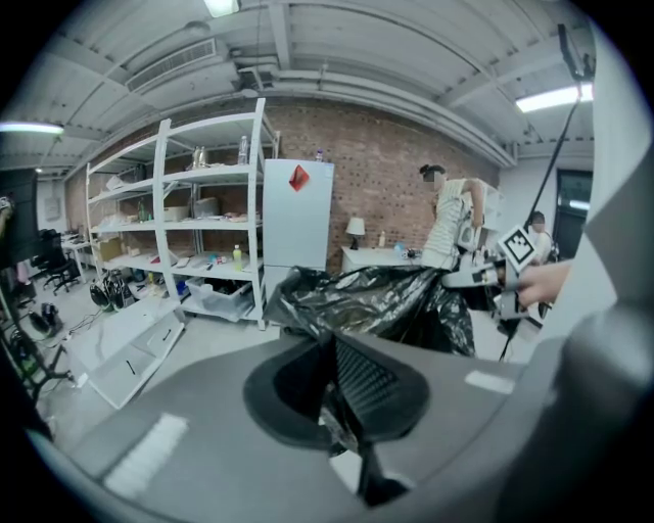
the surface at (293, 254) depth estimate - 1253 millimetres
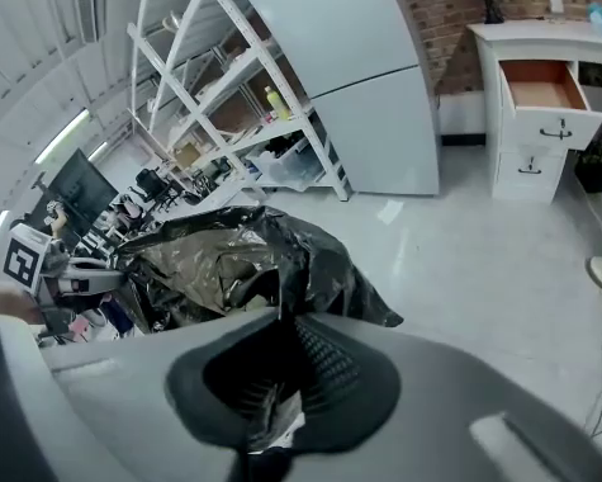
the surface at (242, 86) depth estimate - 1452 millimetres
